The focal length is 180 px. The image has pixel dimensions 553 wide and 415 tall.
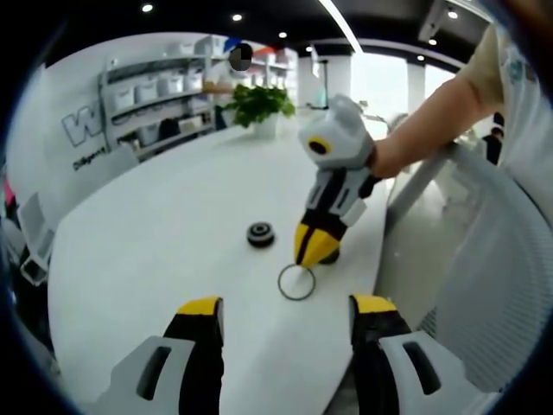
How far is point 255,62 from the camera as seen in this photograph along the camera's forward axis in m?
2.59

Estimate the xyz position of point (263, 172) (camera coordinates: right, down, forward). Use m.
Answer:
(-0.053, -0.113, 0.504)

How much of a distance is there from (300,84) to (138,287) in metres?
5.60

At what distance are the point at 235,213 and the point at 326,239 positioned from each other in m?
0.21

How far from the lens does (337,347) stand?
0.15 m

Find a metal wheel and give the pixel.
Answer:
(330, 255)

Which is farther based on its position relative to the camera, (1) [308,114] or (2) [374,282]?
(1) [308,114]

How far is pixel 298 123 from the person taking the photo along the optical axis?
4.136ft

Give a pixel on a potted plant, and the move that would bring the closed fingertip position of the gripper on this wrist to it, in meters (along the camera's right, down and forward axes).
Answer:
(255, 105), offset (-0.135, -0.570, 0.645)

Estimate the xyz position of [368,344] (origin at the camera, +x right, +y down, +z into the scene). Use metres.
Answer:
(0.036, 0.055, 0.056)

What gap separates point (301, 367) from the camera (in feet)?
0.43

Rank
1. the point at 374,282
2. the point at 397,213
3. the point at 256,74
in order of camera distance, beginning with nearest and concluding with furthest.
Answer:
the point at 374,282 < the point at 397,213 < the point at 256,74

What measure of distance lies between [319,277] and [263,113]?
79.4cm

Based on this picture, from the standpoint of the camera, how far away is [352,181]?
194 millimetres

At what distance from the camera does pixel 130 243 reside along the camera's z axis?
28.2 cm

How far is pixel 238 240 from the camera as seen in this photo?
286mm

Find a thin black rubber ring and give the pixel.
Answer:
(296, 282)

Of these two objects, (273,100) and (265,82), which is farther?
(265,82)

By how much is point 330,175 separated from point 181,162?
0.69 metres

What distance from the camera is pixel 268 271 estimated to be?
0.23m
